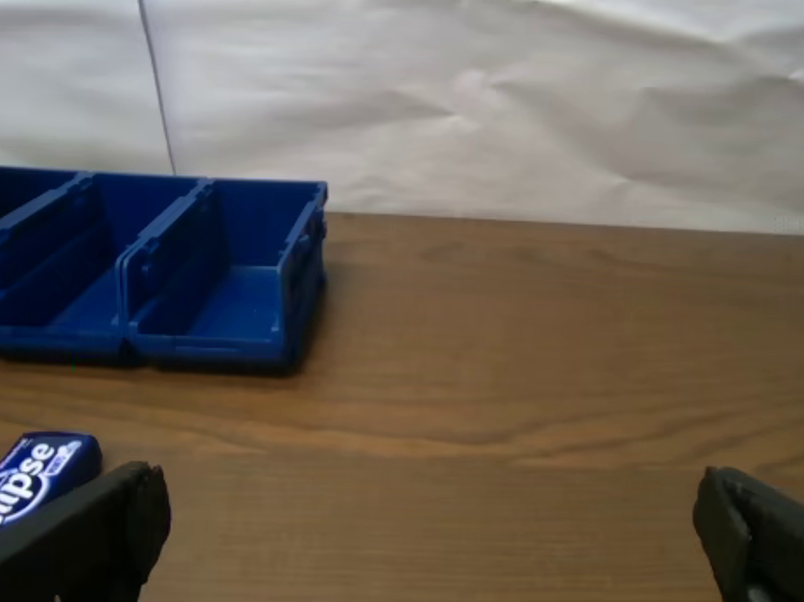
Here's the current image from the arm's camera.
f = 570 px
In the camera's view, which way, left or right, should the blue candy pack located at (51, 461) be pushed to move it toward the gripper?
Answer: right
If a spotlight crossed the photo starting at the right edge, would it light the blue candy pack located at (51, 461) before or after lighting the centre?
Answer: after
